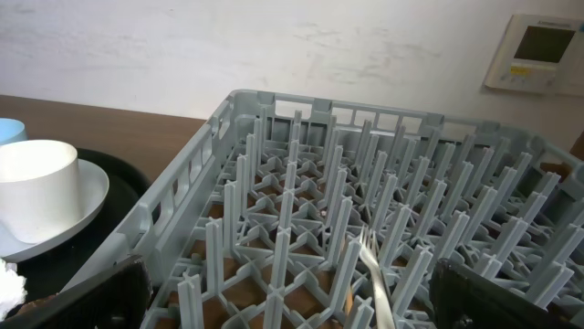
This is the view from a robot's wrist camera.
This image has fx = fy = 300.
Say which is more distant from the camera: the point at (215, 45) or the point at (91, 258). The point at (215, 45)
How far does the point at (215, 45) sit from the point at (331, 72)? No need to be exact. 225mm
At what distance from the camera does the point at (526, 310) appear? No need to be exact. 62mm
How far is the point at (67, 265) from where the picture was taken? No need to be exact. 278mm
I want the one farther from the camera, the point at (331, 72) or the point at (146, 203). The point at (331, 72)
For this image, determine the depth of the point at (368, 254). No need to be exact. 303mm
